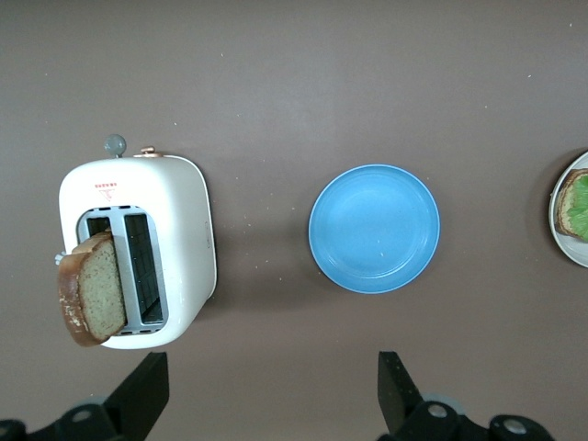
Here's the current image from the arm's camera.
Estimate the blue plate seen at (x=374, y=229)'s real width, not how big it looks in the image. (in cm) It measures about 20.1 cm.
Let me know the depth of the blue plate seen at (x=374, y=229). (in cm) Depth: 55.3 cm.
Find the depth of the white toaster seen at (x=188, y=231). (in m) It's about 0.434 m away.
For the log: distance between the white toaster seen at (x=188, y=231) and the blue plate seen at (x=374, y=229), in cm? It comes to 27.9 cm.
